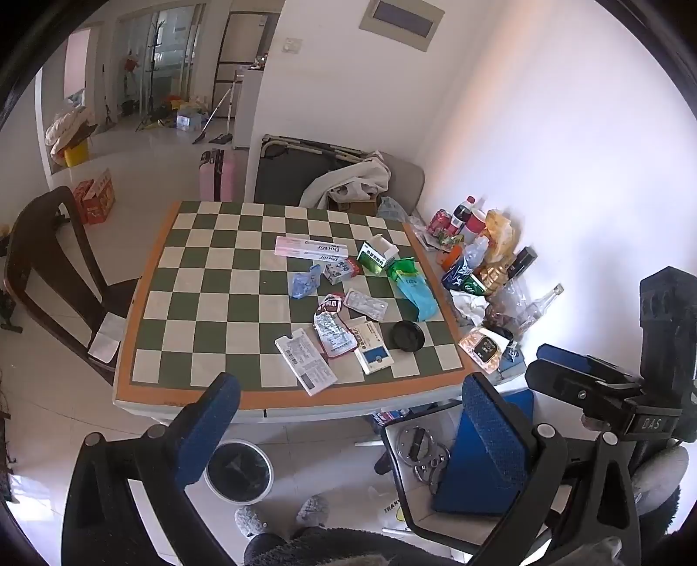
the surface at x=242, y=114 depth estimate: 237.0 cm
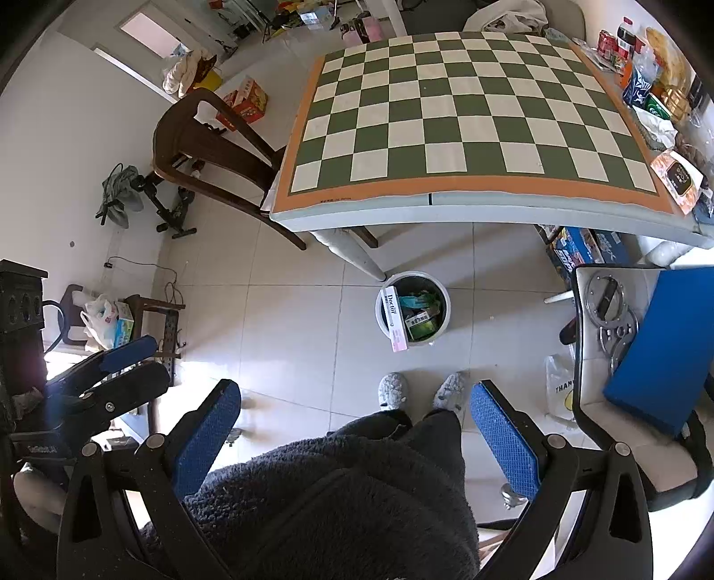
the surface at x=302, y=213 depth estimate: 55.4 cm
